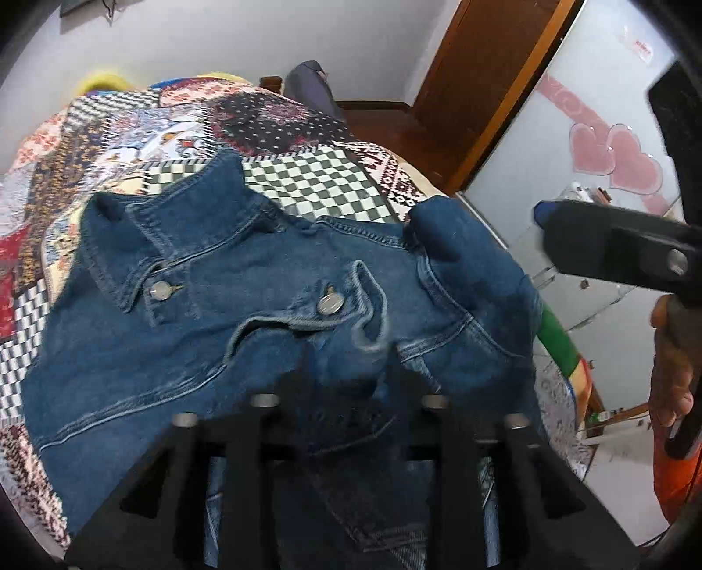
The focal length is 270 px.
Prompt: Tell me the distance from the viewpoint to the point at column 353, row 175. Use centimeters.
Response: 33.5 cm.

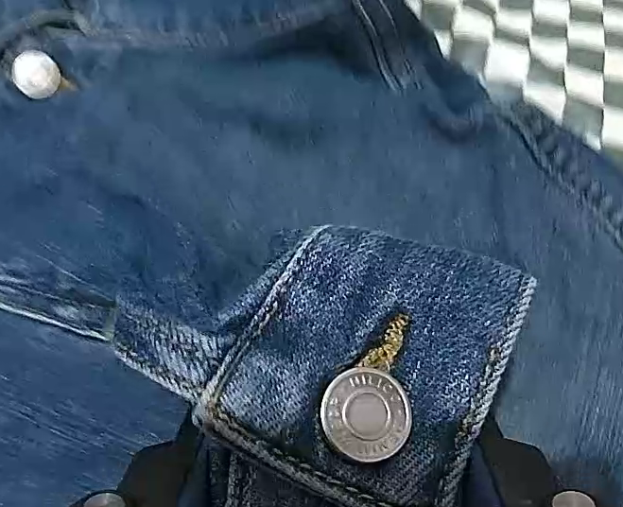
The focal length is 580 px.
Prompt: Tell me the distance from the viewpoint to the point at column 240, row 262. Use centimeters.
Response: 16.6 cm.

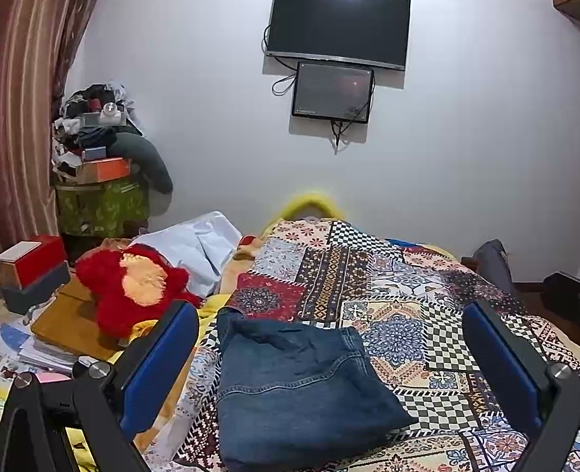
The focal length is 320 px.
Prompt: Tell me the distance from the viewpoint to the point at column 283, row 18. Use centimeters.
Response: 142.2 cm.

